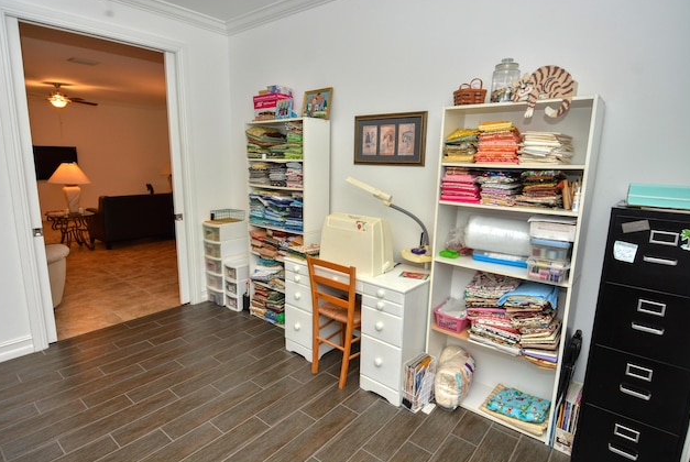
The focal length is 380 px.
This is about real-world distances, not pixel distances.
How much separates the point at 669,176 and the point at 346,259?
5.62 feet

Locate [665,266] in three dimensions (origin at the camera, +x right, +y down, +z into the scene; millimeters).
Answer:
(1252, 140, 1488)

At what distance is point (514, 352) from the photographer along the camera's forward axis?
201 centimetres

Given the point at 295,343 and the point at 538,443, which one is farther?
the point at 295,343

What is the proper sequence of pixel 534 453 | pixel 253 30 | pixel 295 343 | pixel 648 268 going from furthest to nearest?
pixel 253 30 → pixel 295 343 → pixel 534 453 → pixel 648 268

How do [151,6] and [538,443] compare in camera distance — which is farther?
[151,6]

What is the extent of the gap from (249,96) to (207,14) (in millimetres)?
756

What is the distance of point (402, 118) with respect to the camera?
2.54m

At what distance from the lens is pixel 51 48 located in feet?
13.2

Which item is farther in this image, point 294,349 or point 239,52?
point 239,52

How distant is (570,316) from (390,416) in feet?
3.73

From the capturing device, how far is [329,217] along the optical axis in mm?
2581

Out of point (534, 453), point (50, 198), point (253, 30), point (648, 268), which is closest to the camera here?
point (648, 268)

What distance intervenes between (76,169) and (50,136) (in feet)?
8.98

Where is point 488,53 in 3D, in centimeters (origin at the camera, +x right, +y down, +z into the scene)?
(82, -102, 217)

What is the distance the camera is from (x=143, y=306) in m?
3.64

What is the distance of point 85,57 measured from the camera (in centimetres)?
435

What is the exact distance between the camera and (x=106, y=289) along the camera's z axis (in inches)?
160

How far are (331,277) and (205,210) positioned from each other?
75.1 inches

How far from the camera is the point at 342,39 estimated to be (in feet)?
9.17

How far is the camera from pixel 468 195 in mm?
2085

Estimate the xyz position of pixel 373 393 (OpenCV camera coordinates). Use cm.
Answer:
(18, 101, 236)

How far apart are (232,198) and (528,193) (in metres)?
2.93
